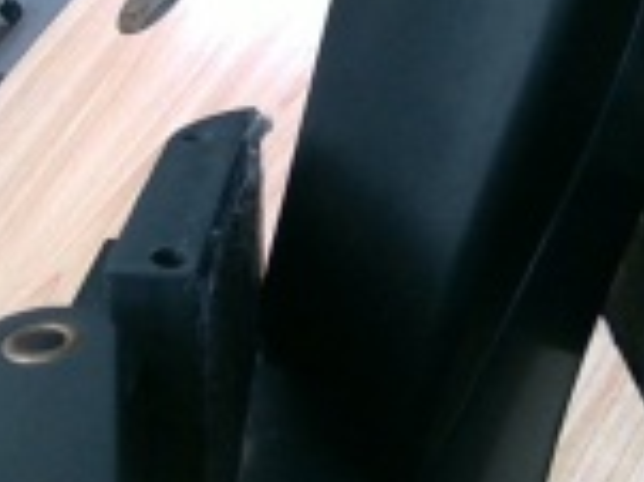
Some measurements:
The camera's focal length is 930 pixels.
From the look of it, point (339,189) is 90 millimetres from the camera.
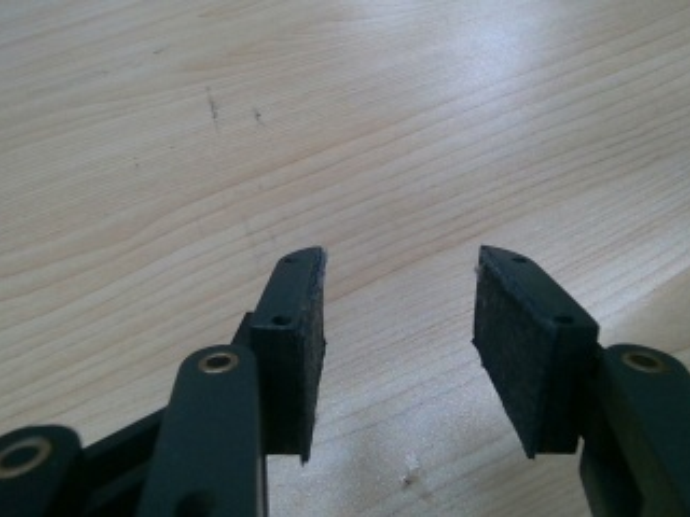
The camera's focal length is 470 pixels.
From the look of it, point (529,388) is 80 millimetres from the camera.
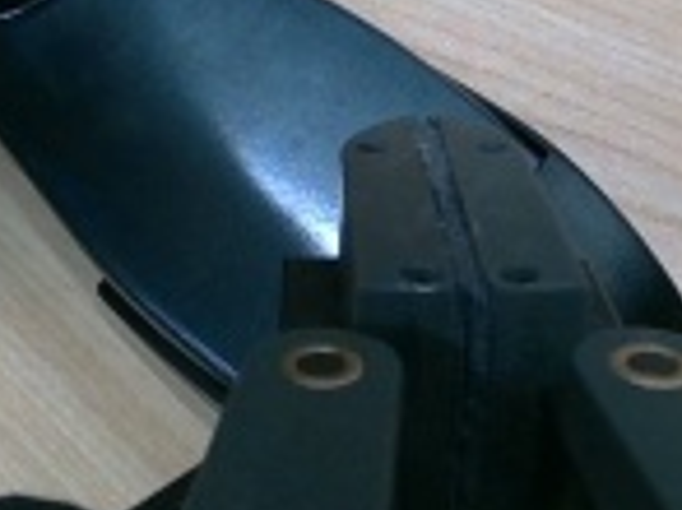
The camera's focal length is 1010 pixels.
From the look of it, point (85,104) is 136 millimetres from the camera.
